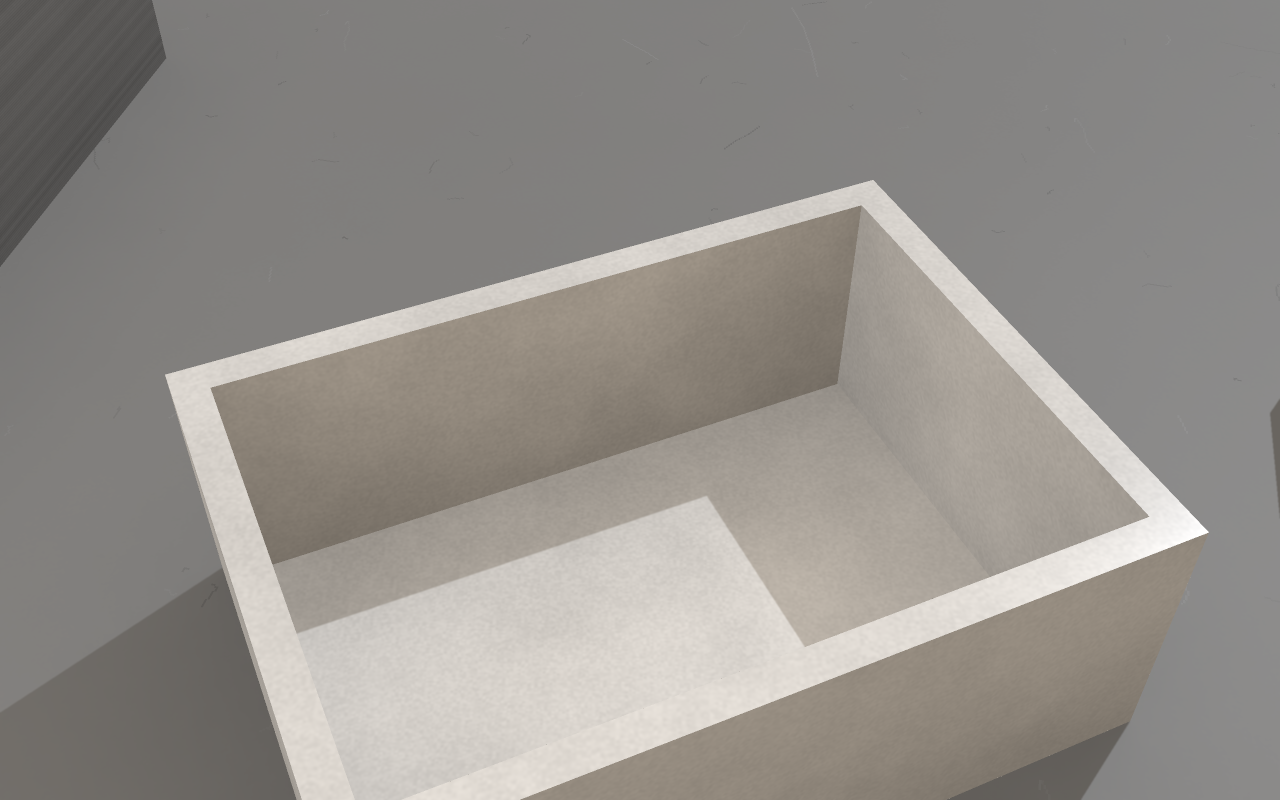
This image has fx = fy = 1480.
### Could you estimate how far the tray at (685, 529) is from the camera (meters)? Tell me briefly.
Roughly 0.256m.

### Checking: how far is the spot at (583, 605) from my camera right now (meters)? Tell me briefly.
0.244m from the camera.

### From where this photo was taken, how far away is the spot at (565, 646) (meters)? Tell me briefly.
0.238m.

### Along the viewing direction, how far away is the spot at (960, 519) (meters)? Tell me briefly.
Maybe 0.252m.

